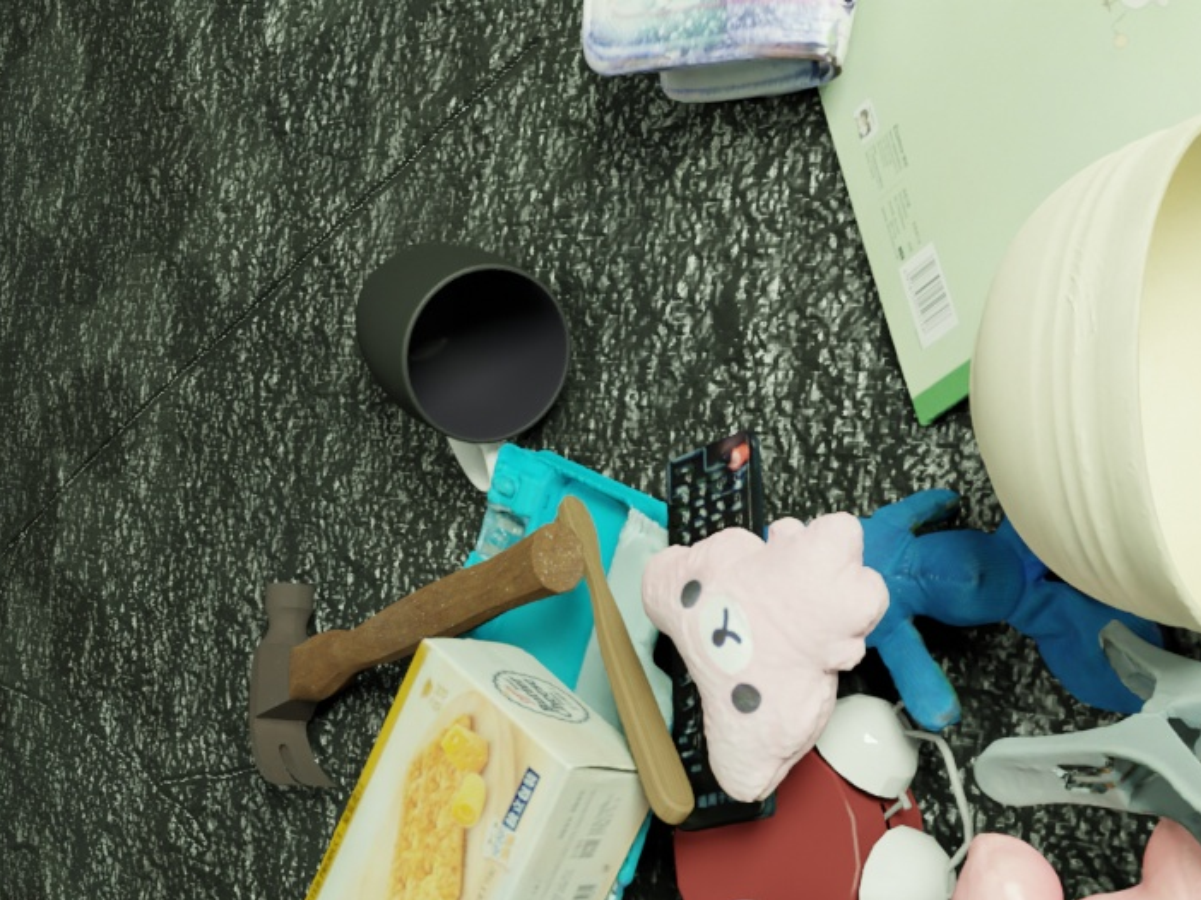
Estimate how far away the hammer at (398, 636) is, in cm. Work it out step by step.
Edge pixels: (258, 767), (565, 522)
Actual size across the view: about 18.7 cm
Size in the image = sqrt((565 - 258)^2 + (767 - 522)^2) = 393 px
Focal length: about 1570 px
Depth = focal length * actual size / size in the image = 1570 * 18.7 / 393 = 74.7 cm
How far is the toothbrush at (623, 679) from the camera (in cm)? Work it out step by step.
Edge pixels: (563, 502), (678, 822)
Actual size across the view: about 13.4 cm
Size in the image = sqrt((678 - 563)^2 + (822 - 502)^2) = 340 px
Depth = focal length * actual size / size in the image = 1570 * 13.4 / 340 = 61.9 cm
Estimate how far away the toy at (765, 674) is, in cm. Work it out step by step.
Edge pixels: (670, 547), (772, 794)
Actual size across the view: about 9.2 cm
Size in the image = sqrt((772 - 670)^2 + (794 - 547)^2) = 267 px
Depth = focal length * actual size / size in the image = 1570 * 9.2 / 267 = 54.1 cm
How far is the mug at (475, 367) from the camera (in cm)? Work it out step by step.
Edge pixels: (385, 261), (538, 423)
Actual size across the view: about 10.6 cm
Size in the image = sqrt((538 - 385)^2 + (423 - 261)^2) = 223 px
Depth = focal length * actual size / size in the image = 1570 * 10.6 / 223 = 74.6 cm
